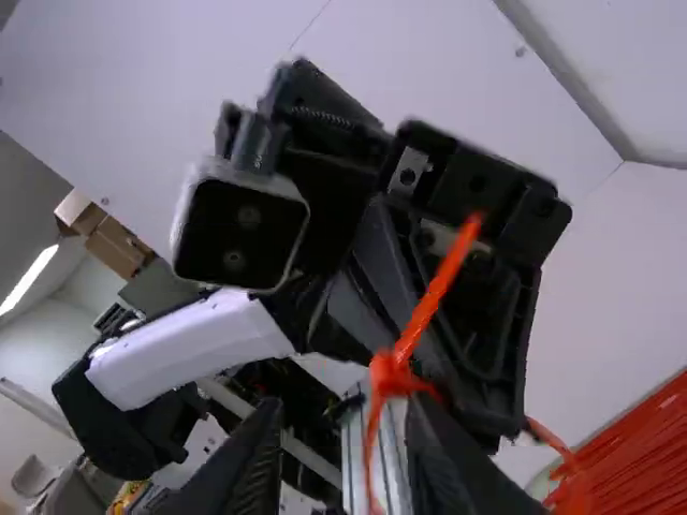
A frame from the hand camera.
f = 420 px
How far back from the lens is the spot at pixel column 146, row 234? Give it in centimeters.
83.3 centimeters

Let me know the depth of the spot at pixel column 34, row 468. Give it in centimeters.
202.3 centimeters

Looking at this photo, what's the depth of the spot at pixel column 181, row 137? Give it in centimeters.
77.6 centimeters

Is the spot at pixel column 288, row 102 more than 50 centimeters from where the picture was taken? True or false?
false

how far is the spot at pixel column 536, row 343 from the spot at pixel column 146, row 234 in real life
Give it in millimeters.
743 millimeters

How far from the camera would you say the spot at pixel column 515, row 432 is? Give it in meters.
0.092 meters

